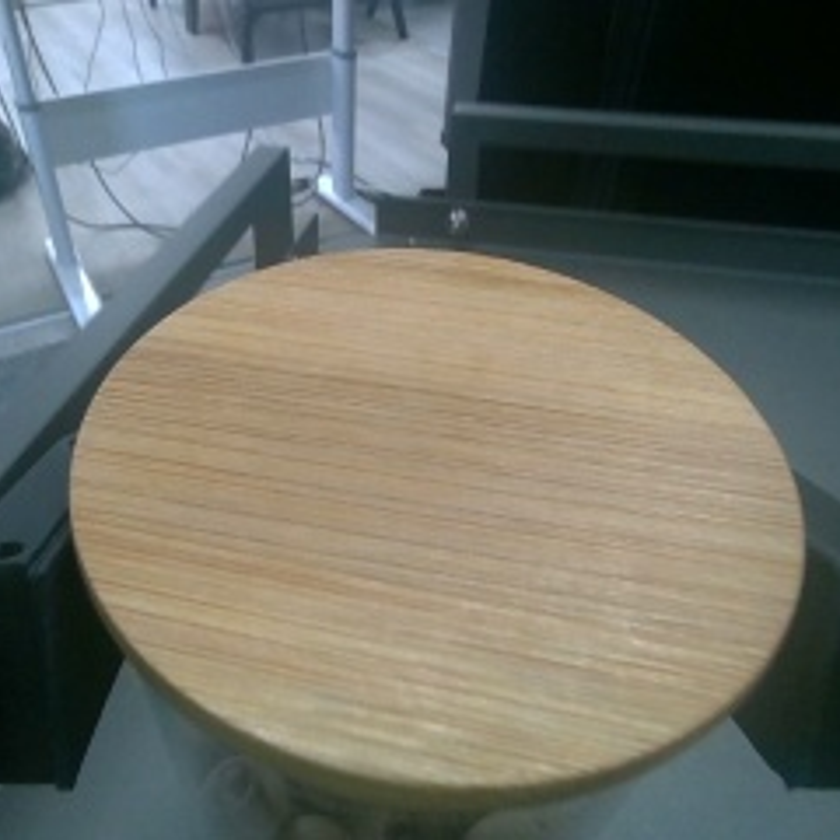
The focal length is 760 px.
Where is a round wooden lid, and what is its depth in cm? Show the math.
Location: (439, 516)
Edges: (75, 528), (799, 528)
Size in pixels = 799 - 75 = 724 px
Real size: about 6.2 cm
Depth = focal length * real size / size in pixels = 760 * 6.2 / 724 = 6.5 cm
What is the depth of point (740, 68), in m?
1.189
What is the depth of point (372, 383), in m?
0.076
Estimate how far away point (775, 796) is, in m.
0.146
